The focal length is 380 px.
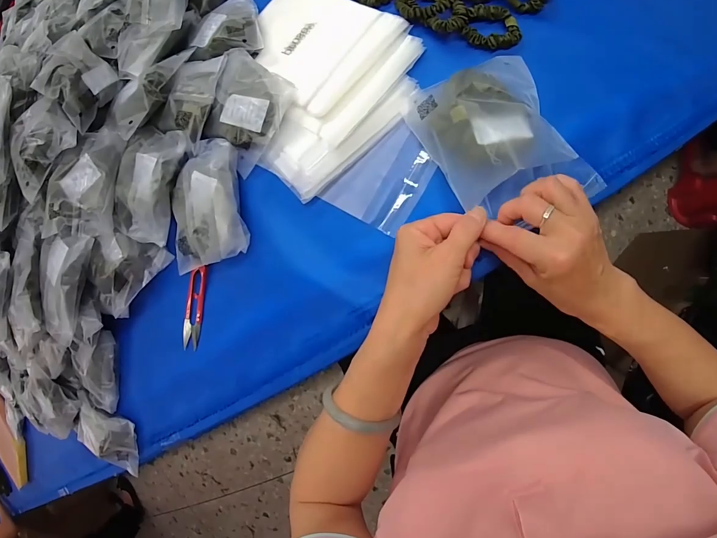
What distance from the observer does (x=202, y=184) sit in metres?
0.339

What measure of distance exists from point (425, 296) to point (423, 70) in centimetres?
22.8

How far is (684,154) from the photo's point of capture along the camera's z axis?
79.5 centimetres

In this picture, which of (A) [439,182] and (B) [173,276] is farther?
(B) [173,276]

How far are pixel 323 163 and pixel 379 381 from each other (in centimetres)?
20.7

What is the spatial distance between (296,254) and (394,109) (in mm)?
169

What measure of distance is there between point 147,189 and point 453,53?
0.343 metres

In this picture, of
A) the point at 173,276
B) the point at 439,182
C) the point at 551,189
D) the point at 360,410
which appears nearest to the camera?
the point at 551,189

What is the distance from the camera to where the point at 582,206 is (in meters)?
0.240

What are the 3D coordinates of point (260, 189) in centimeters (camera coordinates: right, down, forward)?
(-10.2, -8.1, 37.2)

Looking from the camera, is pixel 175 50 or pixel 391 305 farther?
pixel 175 50

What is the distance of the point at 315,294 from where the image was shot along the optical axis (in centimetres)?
36.1

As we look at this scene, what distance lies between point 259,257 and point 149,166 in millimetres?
157

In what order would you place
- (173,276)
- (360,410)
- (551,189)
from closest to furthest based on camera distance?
(551,189) → (360,410) → (173,276)

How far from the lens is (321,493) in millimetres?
293

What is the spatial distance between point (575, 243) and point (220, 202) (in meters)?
0.308

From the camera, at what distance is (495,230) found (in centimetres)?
27.0

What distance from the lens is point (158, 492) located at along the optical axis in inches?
56.31

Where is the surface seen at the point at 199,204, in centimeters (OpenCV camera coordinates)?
(-15.8, -6.2, 34.2)

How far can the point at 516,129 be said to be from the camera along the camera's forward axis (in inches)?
10.54

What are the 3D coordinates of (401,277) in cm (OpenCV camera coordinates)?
(3.1, 0.6, 27.3)

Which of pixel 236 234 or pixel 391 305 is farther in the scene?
pixel 236 234

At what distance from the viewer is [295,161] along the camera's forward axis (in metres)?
0.361
